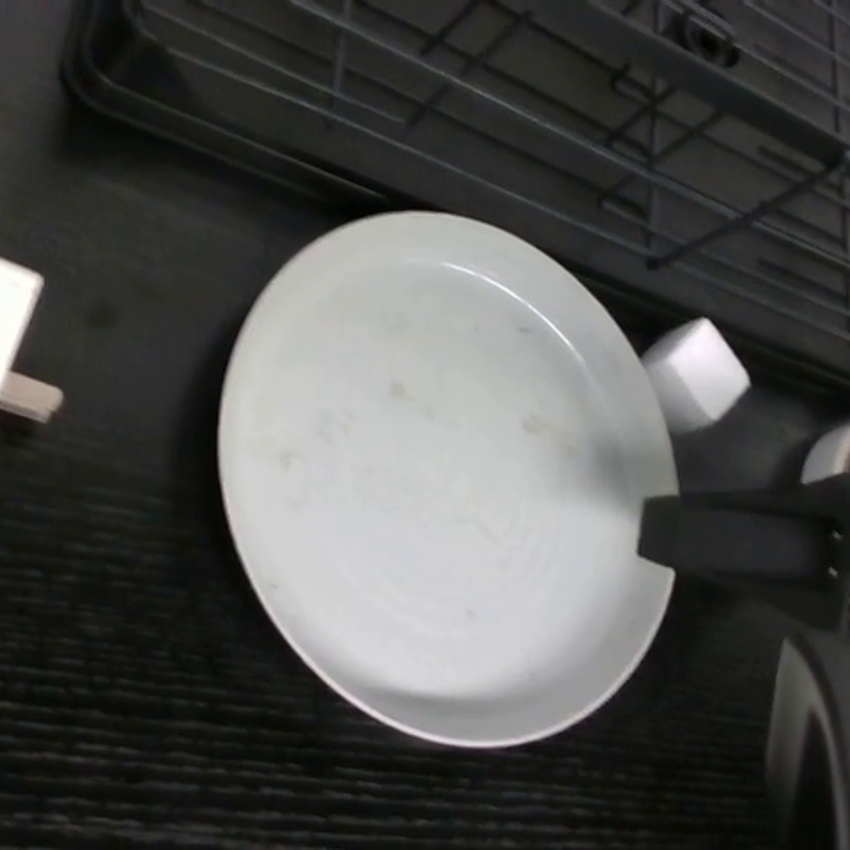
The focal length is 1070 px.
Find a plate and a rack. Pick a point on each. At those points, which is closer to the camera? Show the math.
Plate: at (445, 450), depth ≈ 40.9 cm
Rack: at (712, 158), depth ≈ 53.0 cm
Compare the depths: 40.9 < 53.0
Closer to the camera: plate
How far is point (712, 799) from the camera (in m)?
0.430
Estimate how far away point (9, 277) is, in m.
0.312
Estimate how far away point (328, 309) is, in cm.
39.5
